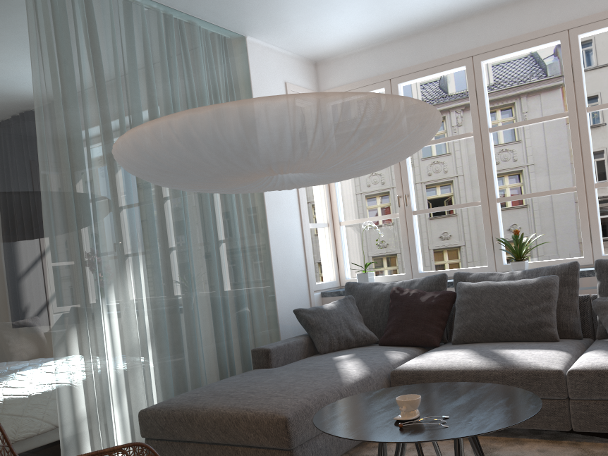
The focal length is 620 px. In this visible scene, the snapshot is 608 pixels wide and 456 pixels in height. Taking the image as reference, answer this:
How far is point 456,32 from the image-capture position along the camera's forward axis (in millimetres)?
4834

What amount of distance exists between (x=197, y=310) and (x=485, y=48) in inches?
112

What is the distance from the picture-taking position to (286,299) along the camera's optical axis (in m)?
4.74

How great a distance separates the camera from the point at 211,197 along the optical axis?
13.8 feet

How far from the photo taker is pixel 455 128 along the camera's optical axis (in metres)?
62.1

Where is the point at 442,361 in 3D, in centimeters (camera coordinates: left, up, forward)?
(-78, -75, 344)

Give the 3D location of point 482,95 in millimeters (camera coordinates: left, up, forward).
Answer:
(-1340, 994, 4718)

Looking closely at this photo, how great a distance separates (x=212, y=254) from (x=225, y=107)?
2.06 metres

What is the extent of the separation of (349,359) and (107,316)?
145cm

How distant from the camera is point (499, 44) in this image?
464 centimetres

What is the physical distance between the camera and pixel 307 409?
9.30 feet

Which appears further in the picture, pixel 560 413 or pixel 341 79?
pixel 341 79

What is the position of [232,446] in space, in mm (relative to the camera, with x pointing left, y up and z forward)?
(337, -1028, 2888)

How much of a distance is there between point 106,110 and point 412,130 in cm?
189

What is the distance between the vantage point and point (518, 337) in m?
3.70

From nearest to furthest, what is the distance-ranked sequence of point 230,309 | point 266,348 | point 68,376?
point 68,376 < point 266,348 < point 230,309

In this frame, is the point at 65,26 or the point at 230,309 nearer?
the point at 65,26

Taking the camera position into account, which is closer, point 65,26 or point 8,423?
point 8,423

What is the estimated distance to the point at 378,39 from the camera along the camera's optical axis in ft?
16.8

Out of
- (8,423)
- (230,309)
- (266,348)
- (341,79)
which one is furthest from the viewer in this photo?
(341,79)

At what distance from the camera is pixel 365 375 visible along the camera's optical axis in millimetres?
3365

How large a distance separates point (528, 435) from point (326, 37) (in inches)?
128

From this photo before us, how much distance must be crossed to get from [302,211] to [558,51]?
5769 cm
